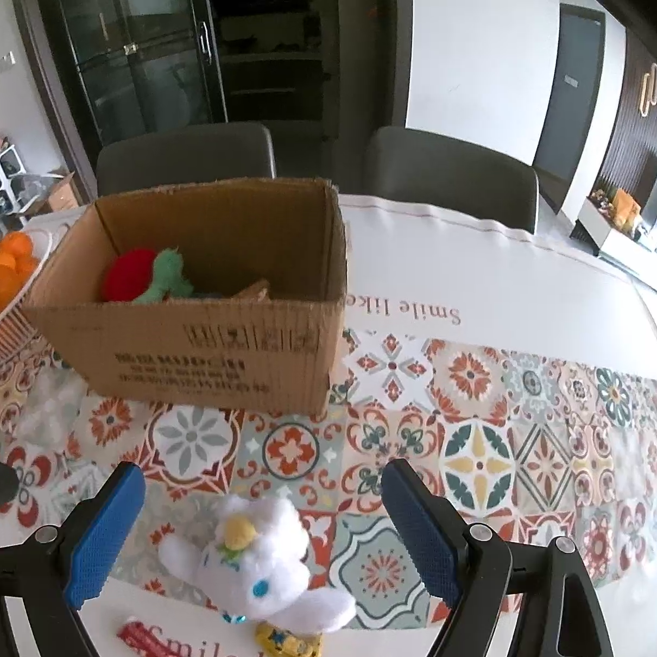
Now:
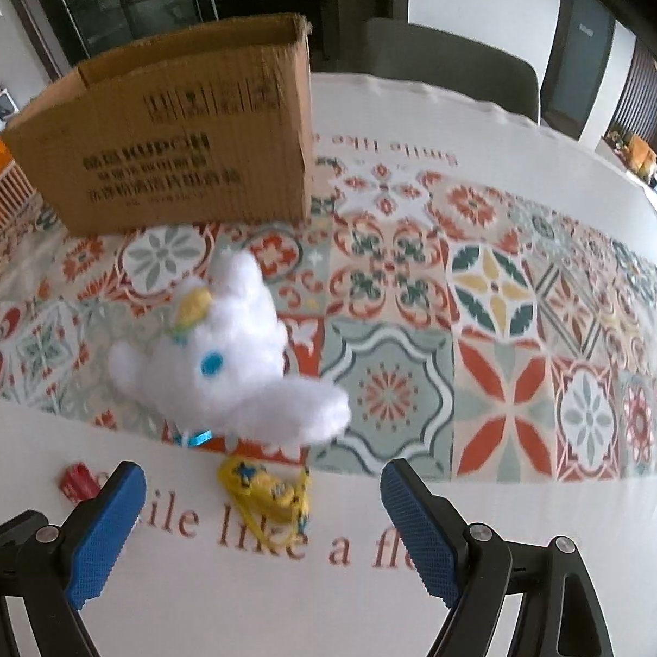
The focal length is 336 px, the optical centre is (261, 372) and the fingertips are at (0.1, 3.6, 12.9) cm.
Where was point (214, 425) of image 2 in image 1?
[258, 620]
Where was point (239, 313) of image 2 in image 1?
[277, 545]
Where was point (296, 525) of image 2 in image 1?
out of view
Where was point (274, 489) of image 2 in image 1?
[298, 649]
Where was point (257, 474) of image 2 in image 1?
[286, 639]
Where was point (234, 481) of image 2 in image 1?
[269, 643]
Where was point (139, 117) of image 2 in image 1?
[178, 339]
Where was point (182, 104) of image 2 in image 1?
[223, 337]
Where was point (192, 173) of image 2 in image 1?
[225, 382]
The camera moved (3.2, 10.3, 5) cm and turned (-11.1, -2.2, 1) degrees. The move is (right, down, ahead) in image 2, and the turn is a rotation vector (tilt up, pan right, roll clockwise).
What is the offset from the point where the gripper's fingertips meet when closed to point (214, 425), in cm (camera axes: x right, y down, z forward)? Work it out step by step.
Same point in image 1: (258, 620)
Lens distortion: too large to triangulate
Estimated depth ~ 16.1 cm
Right of the camera = (x - centre x) * depth / focal length = (214 - 261) * 16.1 / 336 = -2.3 cm
Down from the camera = (y - centre y) * depth / focal length = (425 - 372) * 16.1 / 336 = 2.5 cm
Offset = (right, down, depth) - fingertips = (-2.3, 2.5, 16.1) - (0.1, 3.6, 12.9) = (-2.4, -1.1, 3.2) cm
Between the fingers? no
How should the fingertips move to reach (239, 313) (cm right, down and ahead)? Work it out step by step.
Same point in image 1: (277, 545)
Lens distortion: too large to triangulate
Estimated depth ~ 16.7 cm
Right of the camera = (x - centre x) * depth / focal length = (239 - 261) * 16.7 / 336 = -1.1 cm
Down from the camera = (y - centre y) * depth / focal length = (313 - 372) * 16.7 / 336 = -2.9 cm
Offset = (right, down, depth) - fingertips = (-1.1, -2.9, 16.7) - (0.1, 3.6, 12.9) = (-1.2, -6.5, 3.8) cm
Between the fingers? no
